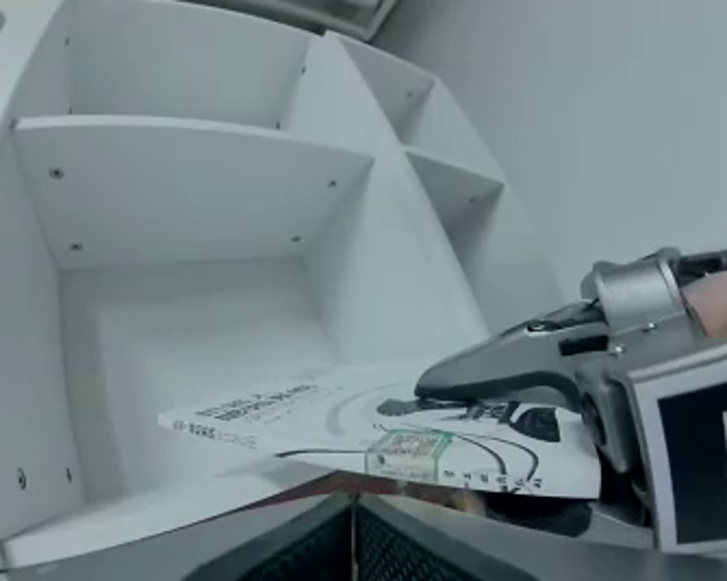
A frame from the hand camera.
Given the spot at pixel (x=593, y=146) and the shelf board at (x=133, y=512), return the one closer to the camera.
shelf board at (x=133, y=512)

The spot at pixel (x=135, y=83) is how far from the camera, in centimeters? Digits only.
44.3

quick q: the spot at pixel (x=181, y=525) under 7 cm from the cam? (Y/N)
N

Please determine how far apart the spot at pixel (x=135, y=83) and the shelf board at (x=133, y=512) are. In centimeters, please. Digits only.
62.0

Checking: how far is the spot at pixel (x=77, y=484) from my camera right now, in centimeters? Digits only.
24.2

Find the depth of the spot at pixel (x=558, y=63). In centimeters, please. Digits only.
75.8

